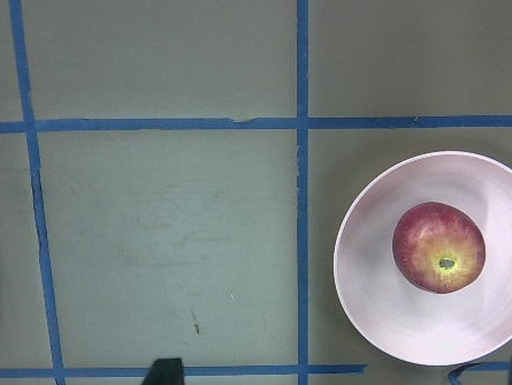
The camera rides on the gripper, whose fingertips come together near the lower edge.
For this frame, decide whether the end effector is aligned with the apple to within 37 mm. Answer: No
The bowl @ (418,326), relative to the gripper: left side or right side? Reply in plain English. Answer: Right.
how much further does the gripper need to advance to be level with the bowl
Reply in plain English. Answer: 338 mm along the approach axis.
Need depth of the apple from the camera. Reply in plain English. Answer: 424 mm.
